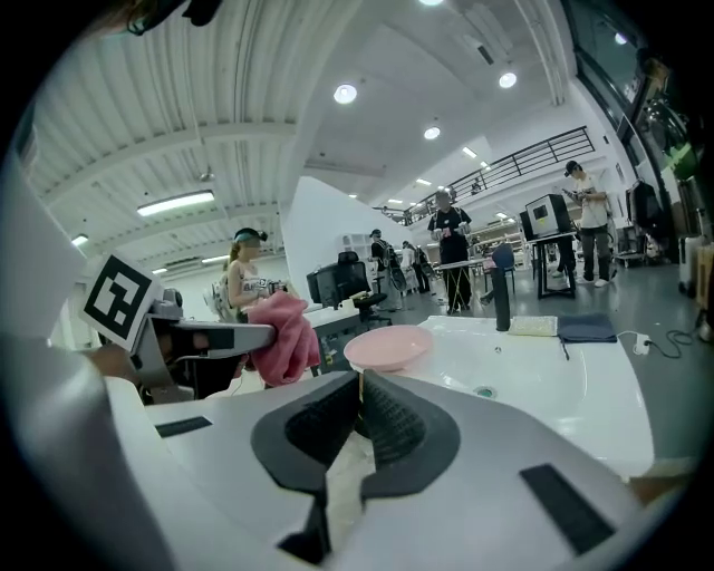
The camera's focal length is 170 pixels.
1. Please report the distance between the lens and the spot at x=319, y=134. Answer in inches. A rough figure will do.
117
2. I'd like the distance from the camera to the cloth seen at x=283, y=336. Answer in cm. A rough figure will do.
18
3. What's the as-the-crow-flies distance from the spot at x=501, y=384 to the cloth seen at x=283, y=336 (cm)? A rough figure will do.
42
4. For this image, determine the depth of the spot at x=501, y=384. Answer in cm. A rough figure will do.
27
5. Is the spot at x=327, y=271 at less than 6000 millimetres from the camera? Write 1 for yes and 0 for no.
1
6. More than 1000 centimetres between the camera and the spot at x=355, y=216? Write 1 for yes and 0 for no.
0
